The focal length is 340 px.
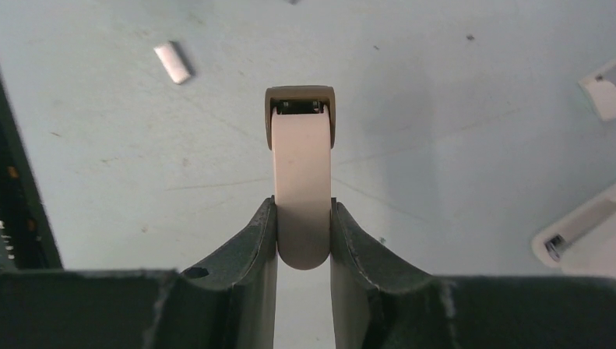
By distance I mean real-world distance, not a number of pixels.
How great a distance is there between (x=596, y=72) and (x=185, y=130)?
0.289 meters

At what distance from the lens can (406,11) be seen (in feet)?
0.727

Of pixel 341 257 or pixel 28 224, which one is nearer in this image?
pixel 341 257

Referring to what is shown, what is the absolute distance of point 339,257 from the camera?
103 millimetres

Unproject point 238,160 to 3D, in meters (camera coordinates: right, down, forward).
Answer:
(-0.050, -0.010, 0.244)

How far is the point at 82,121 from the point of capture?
0.782 feet

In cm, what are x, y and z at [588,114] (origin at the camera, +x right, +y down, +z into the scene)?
(20.0, -4.3, 23.6)

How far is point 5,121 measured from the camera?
0.245m

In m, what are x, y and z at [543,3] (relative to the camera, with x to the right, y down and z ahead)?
(0.157, -0.114, 0.220)

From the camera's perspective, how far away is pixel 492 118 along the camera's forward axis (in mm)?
237

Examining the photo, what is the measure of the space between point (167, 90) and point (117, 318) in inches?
9.04

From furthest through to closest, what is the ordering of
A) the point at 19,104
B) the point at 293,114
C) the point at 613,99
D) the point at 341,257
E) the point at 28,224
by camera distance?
1. the point at 28,224
2. the point at 19,104
3. the point at 613,99
4. the point at 293,114
5. the point at 341,257

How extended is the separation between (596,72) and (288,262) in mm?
249

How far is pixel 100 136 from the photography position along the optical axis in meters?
0.241

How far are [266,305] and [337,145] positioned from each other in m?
0.165

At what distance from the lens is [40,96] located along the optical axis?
0.770ft

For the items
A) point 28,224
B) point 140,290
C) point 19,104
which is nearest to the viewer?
point 140,290

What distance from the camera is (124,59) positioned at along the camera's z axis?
0.229m

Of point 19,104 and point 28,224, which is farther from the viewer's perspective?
point 28,224

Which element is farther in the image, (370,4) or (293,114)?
(370,4)

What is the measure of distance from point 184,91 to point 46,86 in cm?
9.7

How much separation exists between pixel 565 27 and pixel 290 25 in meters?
0.186

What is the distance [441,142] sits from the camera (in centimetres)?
24.1
